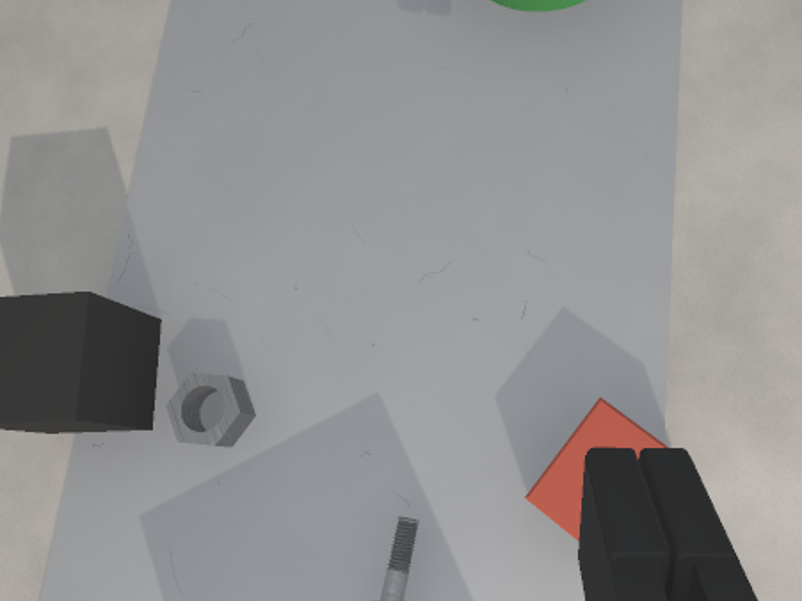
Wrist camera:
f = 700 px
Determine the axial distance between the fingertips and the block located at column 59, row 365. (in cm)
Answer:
9.9 cm
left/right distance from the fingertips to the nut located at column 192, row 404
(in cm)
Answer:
13.9 cm to the left
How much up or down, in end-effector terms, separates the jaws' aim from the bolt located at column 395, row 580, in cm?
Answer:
8.9 cm down
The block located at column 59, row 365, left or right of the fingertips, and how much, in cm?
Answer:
17.2 cm to the left
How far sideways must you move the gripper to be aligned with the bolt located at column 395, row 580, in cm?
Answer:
5.8 cm to the left
